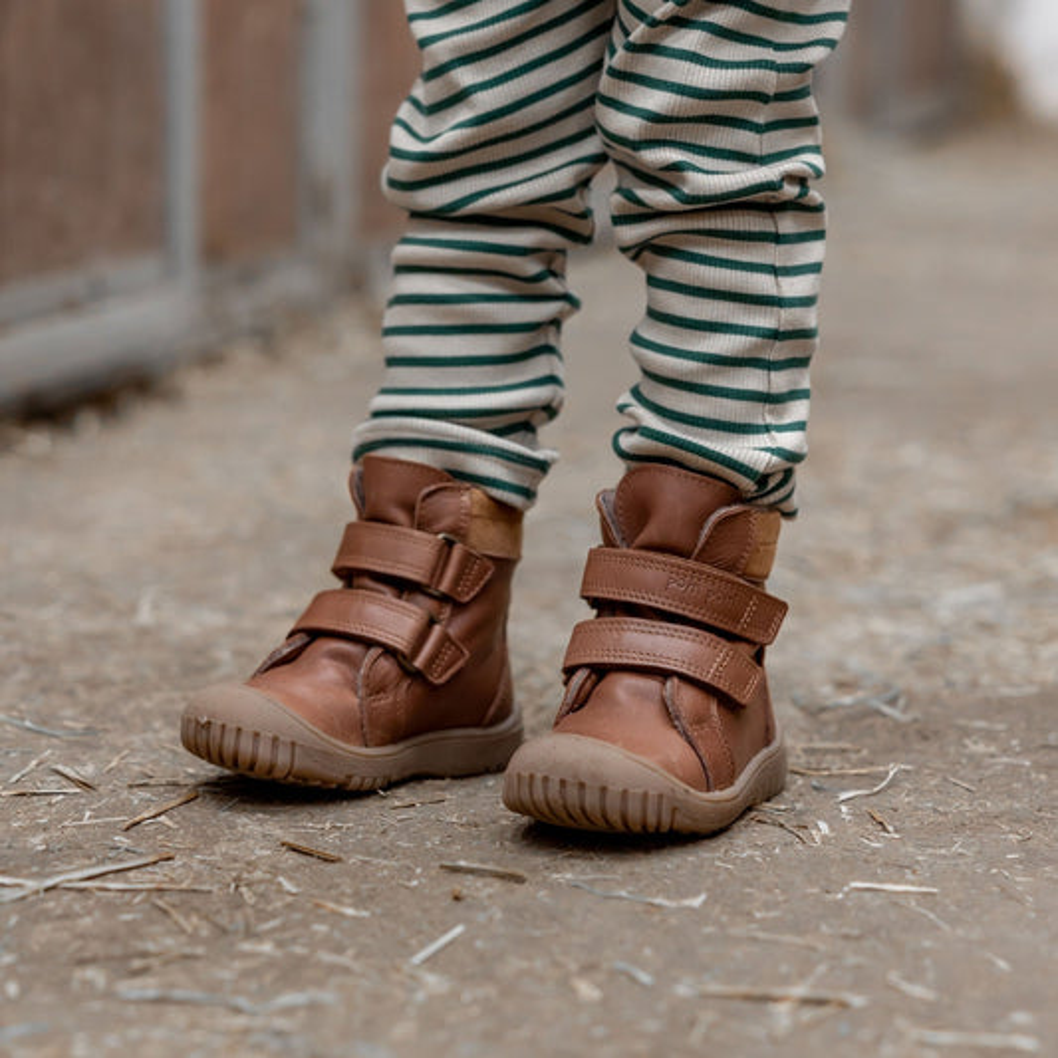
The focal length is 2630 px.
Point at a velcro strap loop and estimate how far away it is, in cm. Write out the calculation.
Pixel: (683, 592)
Edge pixels: (586, 564), (783, 618)
Size in pixels = sqrt((783 - 586)**2 + (618 - 564)**2) = 204 px
Physical size ~ 8.2 cm
Distance = focal length * physical size / size in pixels = 2630 * 8.2 / 204 = 105.7 cm
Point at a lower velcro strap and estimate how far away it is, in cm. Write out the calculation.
Pixel: (665, 654)
Edge pixels: (572, 636), (763, 673)
Size in pixels = sqrt((763 - 572)**2 + (673 - 636)**2) = 195 px
Physical size ~ 7.8 cm
Distance = focal length * physical size / size in pixels = 2630 * 7.8 / 195 = 105.2 cm
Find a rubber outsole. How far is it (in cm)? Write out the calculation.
Pixel: (324, 757)
Edge pixels: (181, 729), (507, 761)
Size in pixels = sqrt((507 - 181)**2 + (761 - 729)**2) = 328 px
Physical size ~ 13.2 cm
Distance = focal length * physical size / size in pixels = 2630 * 13.2 / 328 = 105.8 cm
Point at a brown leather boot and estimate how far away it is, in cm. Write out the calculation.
Pixel: (663, 667)
Edge pixels: (628, 830), (707, 481)
Size in pixels = sqrt((707 - 628)**2 + (830 - 481)**2) = 358 px
Physical size ~ 14.5 cm
Distance = focal length * physical size / size in pixels = 2630 * 14.5 / 358 = 106.5 cm
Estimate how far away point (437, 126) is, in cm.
111.3
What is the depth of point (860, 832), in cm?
107.3
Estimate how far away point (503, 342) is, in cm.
111.7
